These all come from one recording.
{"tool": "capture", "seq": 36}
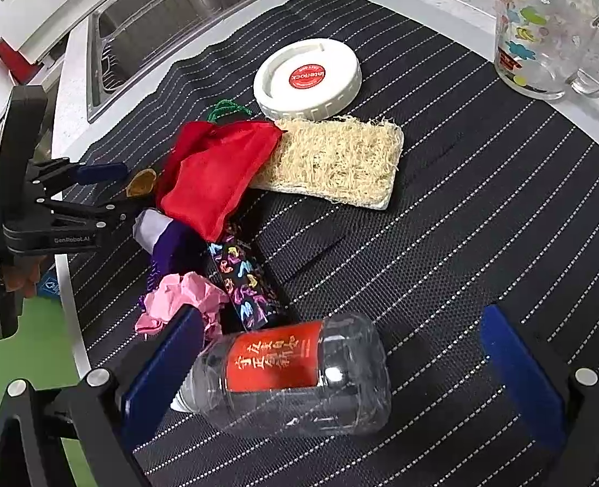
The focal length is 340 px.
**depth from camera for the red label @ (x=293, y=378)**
132 mm

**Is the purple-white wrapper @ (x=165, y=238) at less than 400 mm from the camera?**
Yes

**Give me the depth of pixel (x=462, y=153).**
209 mm

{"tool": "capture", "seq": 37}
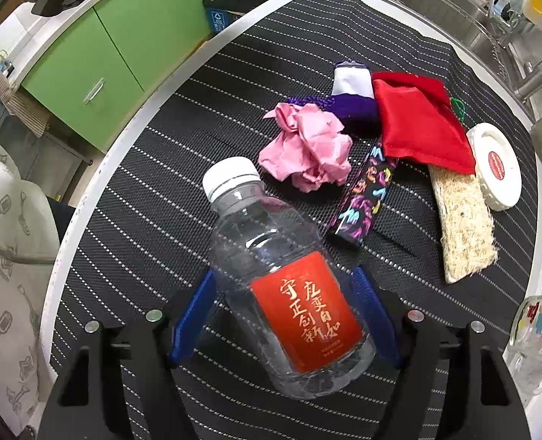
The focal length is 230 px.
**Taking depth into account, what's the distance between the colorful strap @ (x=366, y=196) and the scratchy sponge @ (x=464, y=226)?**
92 mm

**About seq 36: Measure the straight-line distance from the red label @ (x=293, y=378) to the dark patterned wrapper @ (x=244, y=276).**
82 mm

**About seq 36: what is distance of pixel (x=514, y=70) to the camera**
190 mm

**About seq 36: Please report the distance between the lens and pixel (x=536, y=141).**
193 mm

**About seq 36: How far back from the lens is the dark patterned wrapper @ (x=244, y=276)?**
200 mm

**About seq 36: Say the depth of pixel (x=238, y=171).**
219 mm

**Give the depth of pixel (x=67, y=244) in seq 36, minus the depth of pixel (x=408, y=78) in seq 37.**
51 mm

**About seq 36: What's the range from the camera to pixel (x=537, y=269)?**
167 mm

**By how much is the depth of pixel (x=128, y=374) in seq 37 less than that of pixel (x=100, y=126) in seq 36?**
242 mm

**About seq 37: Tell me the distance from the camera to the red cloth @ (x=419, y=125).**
131 mm

